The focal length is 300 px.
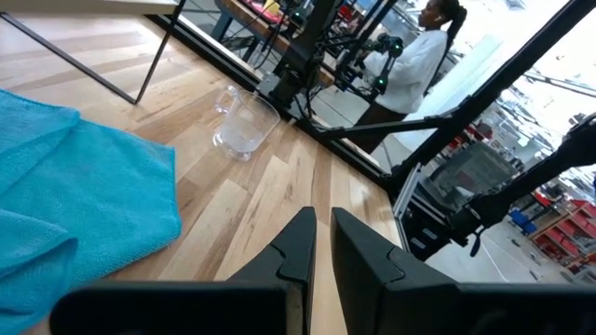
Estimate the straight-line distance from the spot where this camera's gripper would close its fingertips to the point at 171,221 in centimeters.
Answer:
22.4

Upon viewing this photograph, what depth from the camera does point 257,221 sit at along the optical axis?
38.2 centimetres

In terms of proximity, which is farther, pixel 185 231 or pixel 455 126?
pixel 455 126

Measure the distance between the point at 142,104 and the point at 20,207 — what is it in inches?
9.37

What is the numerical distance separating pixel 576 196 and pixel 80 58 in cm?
551.3

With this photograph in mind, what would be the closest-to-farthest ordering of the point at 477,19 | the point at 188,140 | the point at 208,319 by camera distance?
the point at 208,319 → the point at 188,140 → the point at 477,19

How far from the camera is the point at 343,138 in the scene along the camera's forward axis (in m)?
0.75

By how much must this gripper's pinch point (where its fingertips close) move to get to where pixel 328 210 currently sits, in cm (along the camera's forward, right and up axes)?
(40.9, 3.8, -5.1)

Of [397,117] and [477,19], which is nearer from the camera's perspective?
[397,117]

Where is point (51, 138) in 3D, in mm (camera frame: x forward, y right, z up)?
(272, -227, 29)

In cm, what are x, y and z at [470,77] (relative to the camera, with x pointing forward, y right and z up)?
(383.7, 218.9, 118.6)

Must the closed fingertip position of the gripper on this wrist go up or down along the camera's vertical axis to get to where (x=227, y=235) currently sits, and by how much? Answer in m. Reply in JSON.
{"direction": "down", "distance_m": 0.054}

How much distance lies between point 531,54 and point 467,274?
2.69 meters

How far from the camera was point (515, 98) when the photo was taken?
158.30 inches

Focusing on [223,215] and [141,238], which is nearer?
[141,238]

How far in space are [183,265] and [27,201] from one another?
0.13m

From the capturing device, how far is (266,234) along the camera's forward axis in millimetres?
375

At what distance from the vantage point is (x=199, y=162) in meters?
0.40

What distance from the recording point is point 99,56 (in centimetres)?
44.8

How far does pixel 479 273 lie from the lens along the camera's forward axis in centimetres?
290.4

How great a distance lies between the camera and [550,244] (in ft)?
13.84

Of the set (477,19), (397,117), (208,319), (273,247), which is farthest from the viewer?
(477,19)

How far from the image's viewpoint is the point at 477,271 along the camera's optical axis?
292.9 cm

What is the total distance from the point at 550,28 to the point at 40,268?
833 mm

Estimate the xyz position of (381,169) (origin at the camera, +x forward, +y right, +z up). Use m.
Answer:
(0.808, 0.218, 0.001)

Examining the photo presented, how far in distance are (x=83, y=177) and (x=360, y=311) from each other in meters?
0.29

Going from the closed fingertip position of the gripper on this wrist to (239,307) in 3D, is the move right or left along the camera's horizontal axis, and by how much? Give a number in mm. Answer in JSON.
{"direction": "left", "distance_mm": 17}
